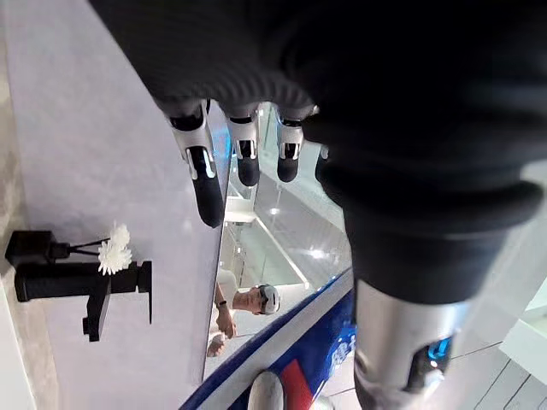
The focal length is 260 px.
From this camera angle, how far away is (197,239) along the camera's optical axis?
1.726 feet

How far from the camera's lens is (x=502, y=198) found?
0.06m

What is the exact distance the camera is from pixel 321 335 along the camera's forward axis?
119mm

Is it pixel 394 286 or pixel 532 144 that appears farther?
pixel 394 286

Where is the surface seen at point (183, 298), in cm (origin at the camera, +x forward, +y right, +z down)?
(57.2, -21.4, 18.8)

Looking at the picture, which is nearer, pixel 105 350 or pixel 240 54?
pixel 240 54

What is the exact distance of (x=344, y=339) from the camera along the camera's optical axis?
12.4 cm

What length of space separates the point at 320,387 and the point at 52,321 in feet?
1.95

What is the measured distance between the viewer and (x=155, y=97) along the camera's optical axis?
3.76 inches

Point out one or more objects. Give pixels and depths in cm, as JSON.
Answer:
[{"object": "blue tube", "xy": [299, 368], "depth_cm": 10.8}]

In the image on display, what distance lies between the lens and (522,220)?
6.3 centimetres

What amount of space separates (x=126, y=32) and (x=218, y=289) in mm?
588

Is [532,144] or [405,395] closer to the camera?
[532,144]

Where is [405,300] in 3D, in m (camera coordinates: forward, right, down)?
(0.081, 0.039, 0.027)

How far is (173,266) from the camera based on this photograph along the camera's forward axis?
0.53 m

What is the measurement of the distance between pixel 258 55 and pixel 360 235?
5.8 cm

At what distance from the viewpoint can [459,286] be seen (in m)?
0.07
